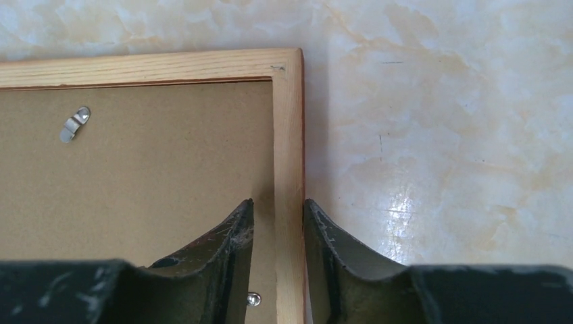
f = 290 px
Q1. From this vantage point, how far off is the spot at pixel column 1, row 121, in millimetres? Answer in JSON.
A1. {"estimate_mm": 179}

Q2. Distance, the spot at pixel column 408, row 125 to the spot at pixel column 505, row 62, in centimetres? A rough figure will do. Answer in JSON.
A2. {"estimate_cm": 5}

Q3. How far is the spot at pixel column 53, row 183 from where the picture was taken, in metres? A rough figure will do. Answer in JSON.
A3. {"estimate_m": 0.18}

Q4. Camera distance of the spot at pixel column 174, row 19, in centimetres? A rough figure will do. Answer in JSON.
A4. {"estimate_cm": 16}

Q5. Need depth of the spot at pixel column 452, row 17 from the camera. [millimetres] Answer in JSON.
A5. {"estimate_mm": 142}

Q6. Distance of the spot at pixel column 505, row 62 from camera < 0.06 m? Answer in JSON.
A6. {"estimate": false}

